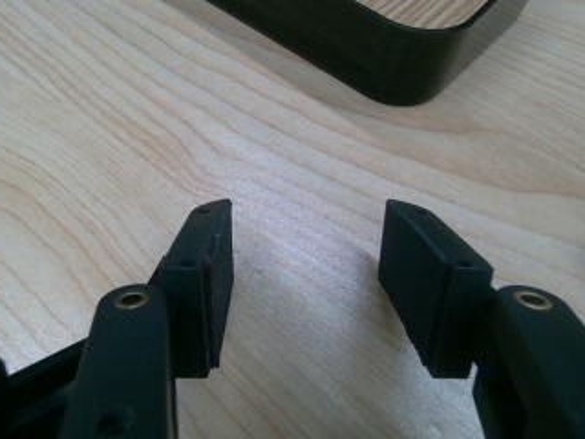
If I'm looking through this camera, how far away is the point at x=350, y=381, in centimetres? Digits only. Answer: 9.8
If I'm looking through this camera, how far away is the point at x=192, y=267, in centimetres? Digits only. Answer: 6.8
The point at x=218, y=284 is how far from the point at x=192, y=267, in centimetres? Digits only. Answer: 1.1
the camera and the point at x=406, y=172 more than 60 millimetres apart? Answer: yes
